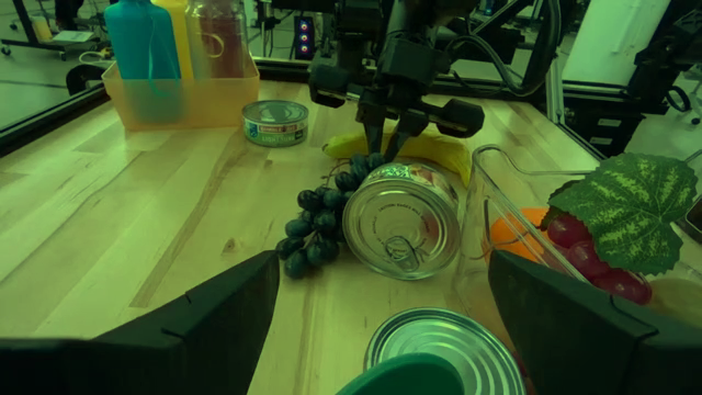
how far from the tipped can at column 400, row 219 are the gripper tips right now 141 millimetres
